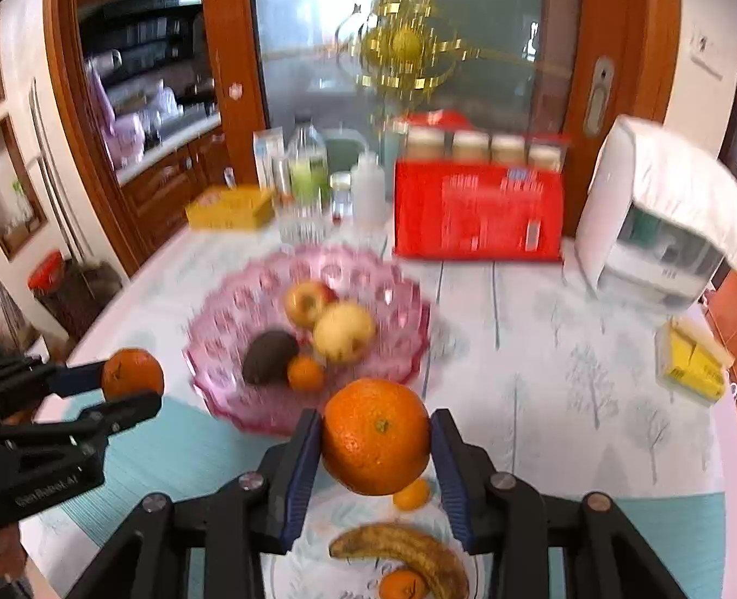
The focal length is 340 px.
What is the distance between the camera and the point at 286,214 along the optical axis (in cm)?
53.2

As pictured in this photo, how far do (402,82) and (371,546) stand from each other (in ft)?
2.244

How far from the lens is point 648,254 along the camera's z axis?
368mm

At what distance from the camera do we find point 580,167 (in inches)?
19.21

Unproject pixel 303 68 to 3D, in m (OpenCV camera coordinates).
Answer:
(-0.133, -0.474, 0.551)

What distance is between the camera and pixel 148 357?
0.170m

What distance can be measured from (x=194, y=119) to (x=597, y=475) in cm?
199.1

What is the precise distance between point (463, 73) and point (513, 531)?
644 mm

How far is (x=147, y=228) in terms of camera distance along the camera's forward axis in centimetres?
124.1

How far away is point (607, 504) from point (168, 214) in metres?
1.722

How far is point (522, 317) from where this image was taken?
0.440 metres

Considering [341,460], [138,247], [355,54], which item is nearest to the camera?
[341,460]

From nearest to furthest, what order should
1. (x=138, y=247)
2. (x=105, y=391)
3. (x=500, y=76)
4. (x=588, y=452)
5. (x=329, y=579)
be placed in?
(x=105, y=391) → (x=329, y=579) → (x=588, y=452) → (x=500, y=76) → (x=138, y=247)

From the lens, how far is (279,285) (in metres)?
0.446

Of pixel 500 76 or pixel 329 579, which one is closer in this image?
pixel 329 579

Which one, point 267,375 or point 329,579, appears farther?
point 267,375

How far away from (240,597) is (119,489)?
395 millimetres

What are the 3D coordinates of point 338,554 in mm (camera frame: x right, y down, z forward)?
(-28, 218, 224)

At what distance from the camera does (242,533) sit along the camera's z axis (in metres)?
0.055

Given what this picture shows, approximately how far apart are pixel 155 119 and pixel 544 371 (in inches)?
68.80

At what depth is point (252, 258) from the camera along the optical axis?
0.553 metres

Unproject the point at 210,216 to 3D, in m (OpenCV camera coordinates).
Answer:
(-0.322, -0.175, 0.612)

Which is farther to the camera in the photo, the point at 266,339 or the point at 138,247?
the point at 138,247
